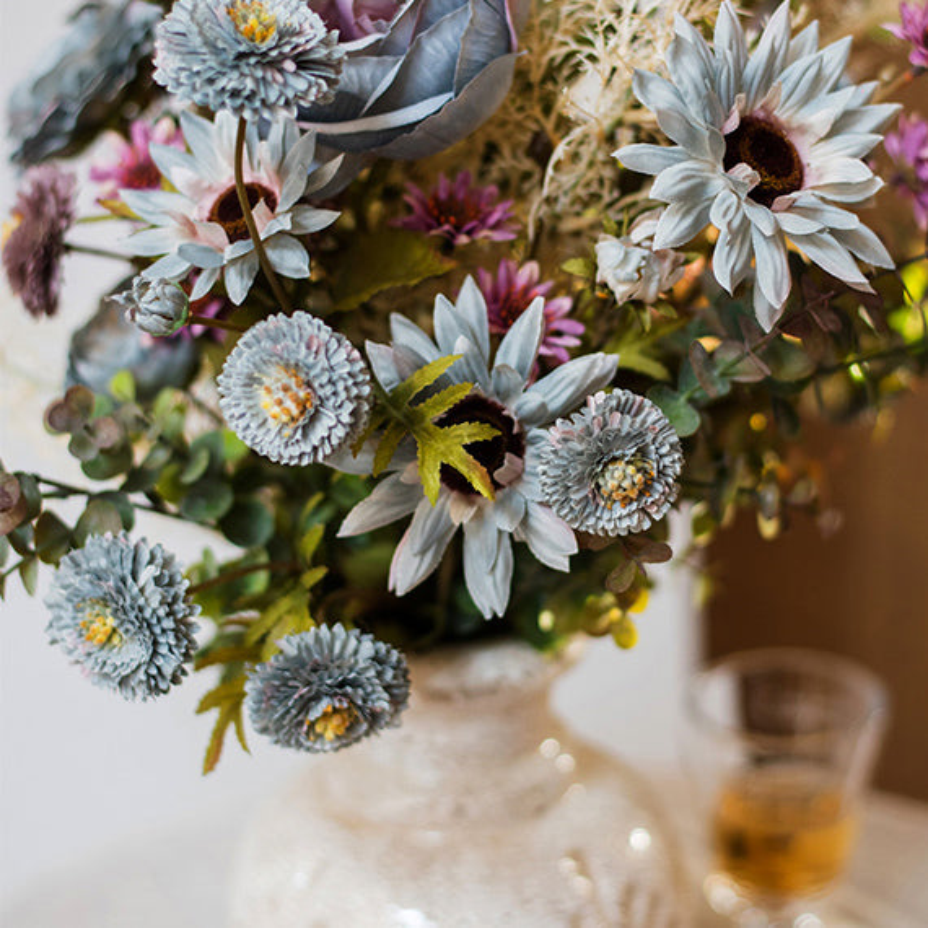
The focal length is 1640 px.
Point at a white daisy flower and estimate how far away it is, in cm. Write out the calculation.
Pixel: (495, 455)
Edge pixels: (476, 604), (479, 288)
Size in the image = √((479 - 476)² + (604 - 288)²) = 316 px
True size ≈ 8.6 cm
Depth = focal length × true size / size in the image = 1640 × 8.6 / 316 = 44.6 cm
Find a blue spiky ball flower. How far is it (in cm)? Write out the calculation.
Pixel: (122, 614)
Edge pixels: (83, 546), (166, 691)
Size in the image = √((166 - 83)² + (691 - 546)²) = 167 px
True size ≈ 4.4 cm
Depth = focal length × true size / size in the image = 1640 × 4.4 / 167 = 43.2 cm
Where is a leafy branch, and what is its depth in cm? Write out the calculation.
Pixel: (430, 430)
Edge pixels: (402, 381), (489, 499)
Size in the image = √((489 - 402)² + (499 - 381)²) = 147 px
True size ≈ 3.8 cm
Depth = focal length × true size / size in the image = 1640 × 3.8 / 147 = 42.4 cm
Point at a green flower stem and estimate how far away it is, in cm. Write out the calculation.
Pixel: (251, 218)
Edge pixels: (238, 121), (284, 311)
Size in the image = √((284 - 238)² + (311 - 121)²) = 195 px
True size ≈ 5.1 cm
Depth = focal length × true size / size in the image = 1640 × 5.1 / 195 = 42.9 cm
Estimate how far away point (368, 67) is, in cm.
44.0
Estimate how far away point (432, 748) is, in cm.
56.2
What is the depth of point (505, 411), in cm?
45.2
